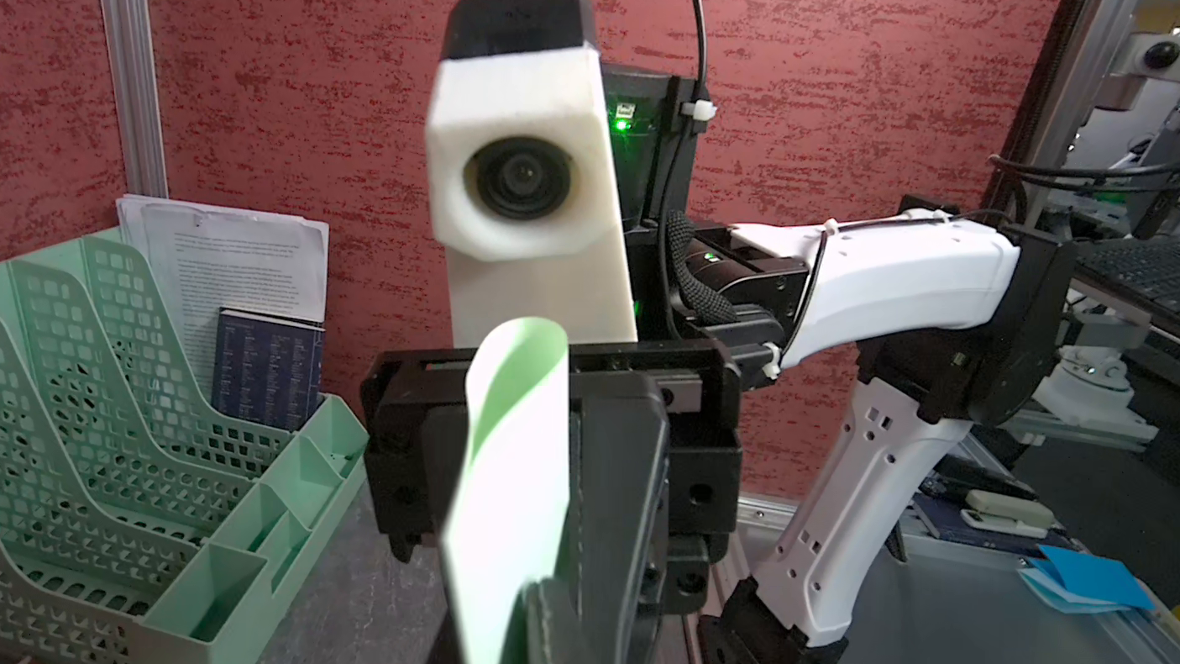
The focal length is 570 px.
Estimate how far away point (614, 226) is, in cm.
12.1
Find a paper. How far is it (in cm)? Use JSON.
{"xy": [226, 258], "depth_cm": 69.3}
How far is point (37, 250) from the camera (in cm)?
60.5
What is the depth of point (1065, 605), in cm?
68.2
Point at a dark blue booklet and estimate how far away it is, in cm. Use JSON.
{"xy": [271, 349], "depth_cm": 69.7}
